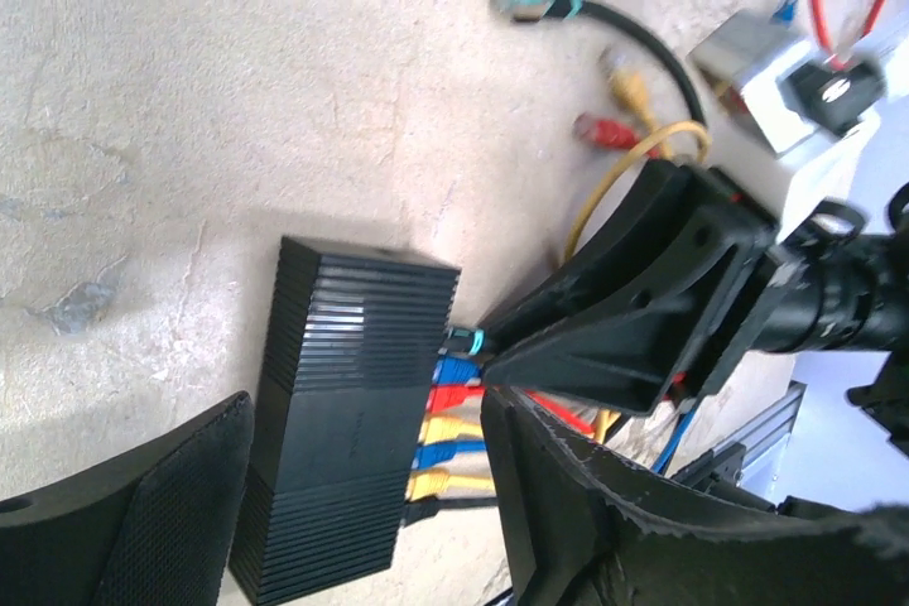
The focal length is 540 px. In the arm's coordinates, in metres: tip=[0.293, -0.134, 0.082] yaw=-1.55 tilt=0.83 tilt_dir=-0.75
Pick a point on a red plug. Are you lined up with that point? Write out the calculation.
Red plug: pixel (601, 131)
Going straight down, the gripper lands at: (301, 349)
Offset right in the image ~ 0.186 m
Offset up in the image ~ 0.075 m
Image right, in the arm's axes = (cos(yaw), sin(yaw)) = (cos(-1.55), sin(-1.55)) = (0.021, -1.000)
Image up, in the arm's axes = (-sin(yaw), cos(yaw)) = (1.000, 0.021)
Move = offset right * image right + offset up * image up = 0.186 * (0.021, -1.000) + 0.075 * (1.000, 0.021) = (0.079, -0.184) m
Goal = tip + move = (0.293, -0.134) + (0.079, -0.184) = (0.372, -0.318) m
Length of the move = sqrt(0.079**2 + (-0.184)**2) = 0.200 m
Lined up (within 0.02 m)? 0.200 >= 0.02, so no
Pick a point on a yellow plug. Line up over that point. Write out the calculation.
Yellow plug: pixel (431, 480)
Going straight down, the gripper lands at: (301, 349)
Offset right in the image ~ 0.074 m
Offset up in the image ~ -0.090 m
Image right, in the arm's axes = (cos(yaw), sin(yaw)) = (cos(-1.55), sin(-1.55)) = (0.021, -1.000)
Image up, in the arm's axes = (-sin(yaw), cos(yaw)) = (1.000, 0.021)
Move = offset right * image right + offset up * image up = 0.074 * (0.021, -1.000) + (-0.090) * (1.000, 0.021) = (-0.088, -0.076) m
Goal = tip + move = (0.293, -0.134) + (-0.088, -0.076) = (0.205, -0.210) m
Length of the move = sqrt((-0.088)**2 + (-0.076)**2) = 0.116 m
Lined up to begin with (within 0.02 m)? 0.116 >= 0.02, so no
